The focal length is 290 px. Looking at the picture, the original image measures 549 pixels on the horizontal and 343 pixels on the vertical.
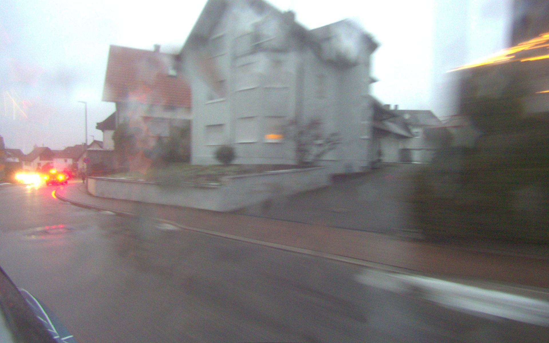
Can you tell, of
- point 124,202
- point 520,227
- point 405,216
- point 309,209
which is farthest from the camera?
point 124,202

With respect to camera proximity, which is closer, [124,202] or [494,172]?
[494,172]

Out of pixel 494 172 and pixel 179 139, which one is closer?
pixel 494 172

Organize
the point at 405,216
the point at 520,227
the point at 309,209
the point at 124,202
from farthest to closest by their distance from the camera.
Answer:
1. the point at 124,202
2. the point at 309,209
3. the point at 405,216
4. the point at 520,227

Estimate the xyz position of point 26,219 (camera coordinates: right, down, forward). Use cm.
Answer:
(-763, 143, 869)

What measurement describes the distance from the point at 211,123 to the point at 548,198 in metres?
16.2

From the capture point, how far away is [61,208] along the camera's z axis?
11.5 m

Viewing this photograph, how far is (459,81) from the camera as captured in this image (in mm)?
5057

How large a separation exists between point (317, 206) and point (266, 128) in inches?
250

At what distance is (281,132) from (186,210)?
5.78 m

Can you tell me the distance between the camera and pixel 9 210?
36.0ft

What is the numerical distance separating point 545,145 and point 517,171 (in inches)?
20.1

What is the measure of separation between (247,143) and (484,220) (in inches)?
440

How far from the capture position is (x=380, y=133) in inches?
919

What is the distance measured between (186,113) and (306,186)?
17582 millimetres

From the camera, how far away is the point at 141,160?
20.2 m

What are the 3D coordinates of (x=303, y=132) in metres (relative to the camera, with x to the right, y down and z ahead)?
(1.48, -1.95, 14.55)

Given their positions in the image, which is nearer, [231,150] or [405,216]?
[405,216]

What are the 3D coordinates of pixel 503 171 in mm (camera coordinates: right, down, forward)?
(3650, -7, 4621)

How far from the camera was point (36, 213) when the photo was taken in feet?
32.9

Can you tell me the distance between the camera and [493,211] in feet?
15.1

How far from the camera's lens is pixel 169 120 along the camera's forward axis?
22427 millimetres

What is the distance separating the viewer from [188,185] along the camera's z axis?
10.6m
